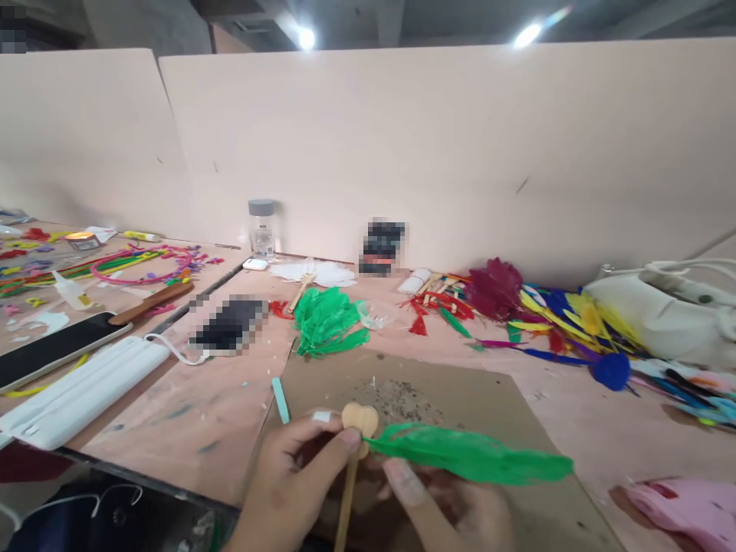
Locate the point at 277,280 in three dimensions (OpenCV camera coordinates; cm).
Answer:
(-20.6, 1.4, 53.2)

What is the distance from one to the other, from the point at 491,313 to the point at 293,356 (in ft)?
1.321

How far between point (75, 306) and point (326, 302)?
453 mm

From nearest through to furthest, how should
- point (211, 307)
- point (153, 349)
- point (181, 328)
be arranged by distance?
1. point (153, 349)
2. point (181, 328)
3. point (211, 307)

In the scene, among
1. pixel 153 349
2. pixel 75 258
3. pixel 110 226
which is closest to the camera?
pixel 153 349

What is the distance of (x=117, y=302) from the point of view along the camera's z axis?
37.8 centimetres

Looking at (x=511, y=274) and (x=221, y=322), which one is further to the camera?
(x=511, y=274)

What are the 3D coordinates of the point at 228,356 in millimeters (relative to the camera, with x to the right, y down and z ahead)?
(-202, 157, 321)

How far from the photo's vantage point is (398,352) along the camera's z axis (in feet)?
1.311

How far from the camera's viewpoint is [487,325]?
520 mm

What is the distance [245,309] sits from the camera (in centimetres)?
42.5

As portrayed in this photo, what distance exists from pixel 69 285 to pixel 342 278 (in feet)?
1.707

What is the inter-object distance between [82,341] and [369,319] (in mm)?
582

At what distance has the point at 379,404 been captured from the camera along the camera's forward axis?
310mm

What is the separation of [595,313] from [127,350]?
78.6cm

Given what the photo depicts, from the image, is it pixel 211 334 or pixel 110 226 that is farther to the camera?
pixel 110 226

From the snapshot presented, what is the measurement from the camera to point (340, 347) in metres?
0.388

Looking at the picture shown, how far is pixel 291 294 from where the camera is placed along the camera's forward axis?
0.491 meters

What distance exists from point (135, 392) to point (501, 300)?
645 millimetres

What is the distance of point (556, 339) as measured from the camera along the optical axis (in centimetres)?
51.5

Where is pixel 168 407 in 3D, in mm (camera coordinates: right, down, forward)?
(-230, 204, 238)

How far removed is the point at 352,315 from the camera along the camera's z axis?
0.458m

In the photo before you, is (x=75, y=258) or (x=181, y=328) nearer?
(x=181, y=328)
